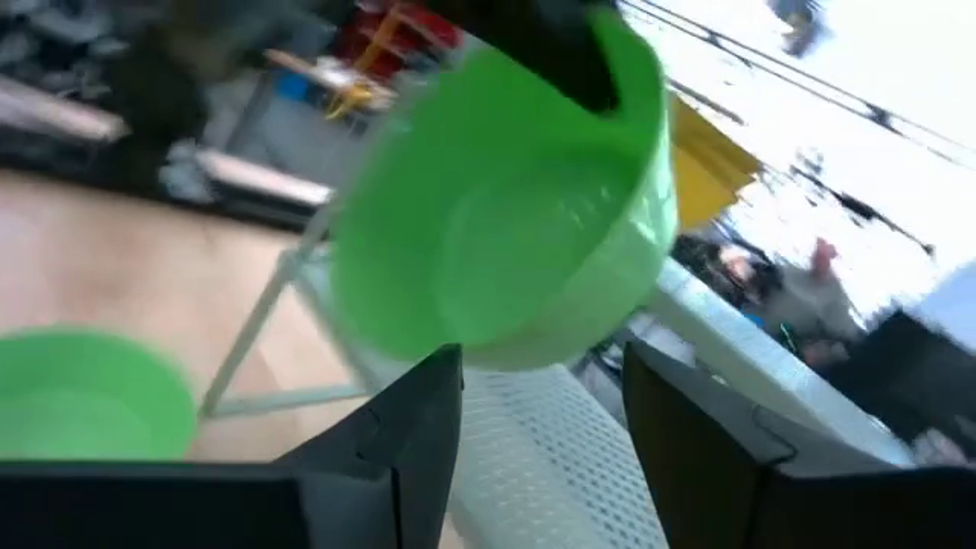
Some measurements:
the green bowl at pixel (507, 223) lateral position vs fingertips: left by 0.5 cm
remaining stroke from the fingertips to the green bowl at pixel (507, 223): 8.9 cm
